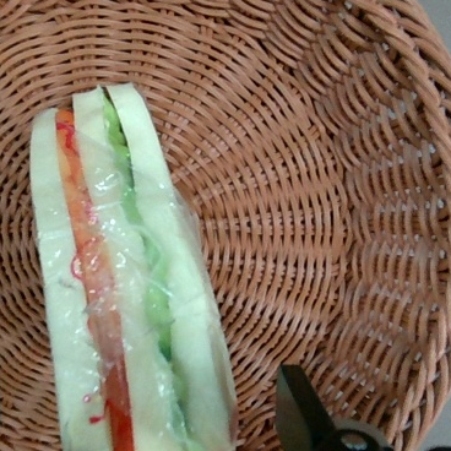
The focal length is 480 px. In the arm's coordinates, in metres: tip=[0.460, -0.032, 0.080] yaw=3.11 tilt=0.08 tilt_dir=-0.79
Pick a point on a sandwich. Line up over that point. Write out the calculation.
Sandwich: pixel (126, 326)
Where the gripper would land: (140, 374)
Gap right in the image ≈ 0.000 m
Gap up in the image ≈ 0.026 m
Image right, in the arm's axes = (cos(yaw), sin(yaw)) = (cos(3.11), sin(3.11)) = (-1.000, 0.032)
Image up, in the arm's axes = (-sin(yaw), cos(yaw)) = (-0.032, -1.000)
Move = gap right × image right + gap up × image up = 0.000 × (-1.000, 0.032) + 0.026 × (-0.032, -1.000) = (-0.001, -0.026) m
Goal = tip + move = (0.460, -0.032) + (-0.001, -0.026) = (0.459, -0.058) m
Distance to move = √((-0.001)² + (-0.026)²) = 0.026 m
Lined up already (within 0.02 m)? 0.026 ≥ 0.02, so no
